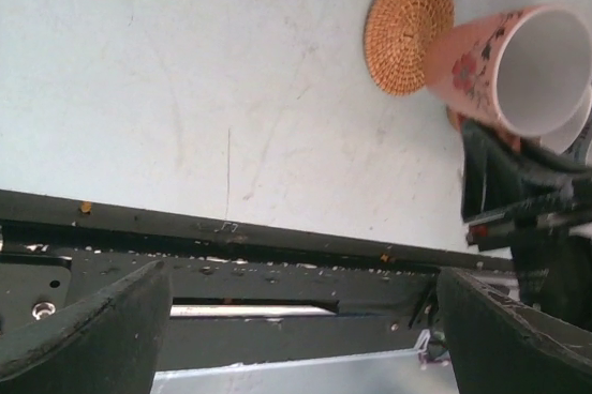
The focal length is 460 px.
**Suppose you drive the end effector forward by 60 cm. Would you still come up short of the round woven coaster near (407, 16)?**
Nope.

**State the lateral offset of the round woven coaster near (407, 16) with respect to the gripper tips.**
Right by 8 cm.

